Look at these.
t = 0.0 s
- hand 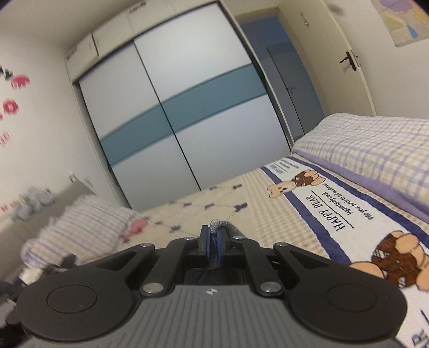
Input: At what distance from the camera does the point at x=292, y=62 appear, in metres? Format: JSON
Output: {"value_m": 2.75}
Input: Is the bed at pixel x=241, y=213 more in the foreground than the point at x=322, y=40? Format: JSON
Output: {"value": true}
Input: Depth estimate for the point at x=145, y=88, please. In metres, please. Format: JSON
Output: {"value_m": 1.58}
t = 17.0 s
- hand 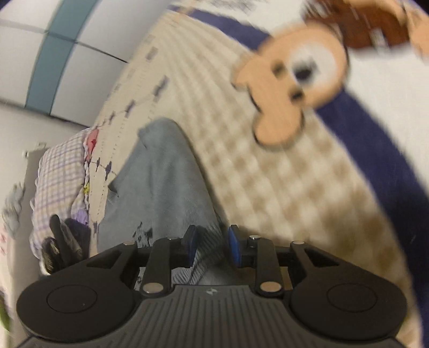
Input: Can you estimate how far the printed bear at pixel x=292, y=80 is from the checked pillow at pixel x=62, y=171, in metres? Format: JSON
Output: {"value_m": 1.05}
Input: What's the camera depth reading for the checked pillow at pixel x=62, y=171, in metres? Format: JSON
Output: {"value_m": 0.80}
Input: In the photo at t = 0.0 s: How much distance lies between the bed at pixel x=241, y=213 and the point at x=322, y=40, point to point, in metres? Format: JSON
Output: {"value_m": 1.92}
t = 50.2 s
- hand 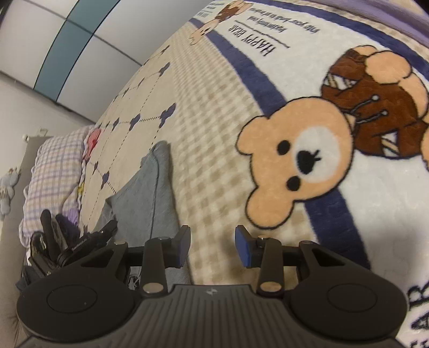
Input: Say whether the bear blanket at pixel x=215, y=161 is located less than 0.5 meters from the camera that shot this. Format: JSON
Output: {"value": true}
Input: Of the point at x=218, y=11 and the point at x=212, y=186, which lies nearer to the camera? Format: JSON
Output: {"value": "point at x=212, y=186"}
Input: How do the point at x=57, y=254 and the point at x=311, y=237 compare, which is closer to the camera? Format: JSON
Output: {"value": "point at x=311, y=237"}
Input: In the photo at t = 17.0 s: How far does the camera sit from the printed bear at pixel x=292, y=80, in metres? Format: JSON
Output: {"value_m": 0.15}
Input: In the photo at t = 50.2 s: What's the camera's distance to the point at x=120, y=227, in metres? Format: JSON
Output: {"value_m": 0.35}
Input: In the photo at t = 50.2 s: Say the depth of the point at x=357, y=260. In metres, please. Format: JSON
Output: {"value_m": 0.11}
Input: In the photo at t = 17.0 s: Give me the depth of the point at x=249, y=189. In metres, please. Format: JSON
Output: {"value_m": 0.17}
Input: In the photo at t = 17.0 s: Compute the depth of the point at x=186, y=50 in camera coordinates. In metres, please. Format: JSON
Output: {"value_m": 0.35}
